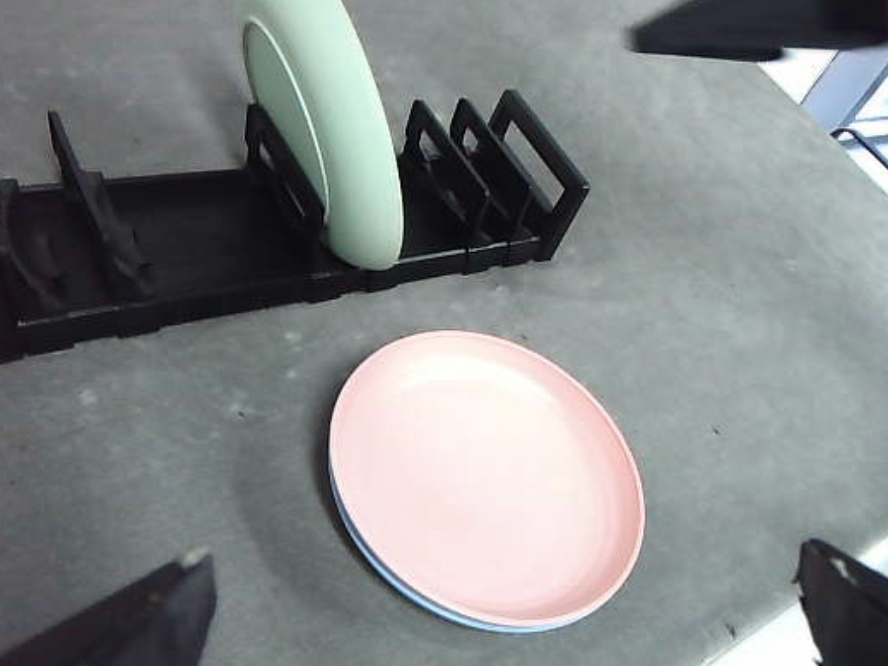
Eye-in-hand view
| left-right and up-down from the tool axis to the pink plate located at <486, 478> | 1.5 cm to the left, 15.8 cm down |
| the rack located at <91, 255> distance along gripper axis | 36.7 cm |
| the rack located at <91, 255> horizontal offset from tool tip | 25.5 cm to the left |
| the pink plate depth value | 48.9 cm |
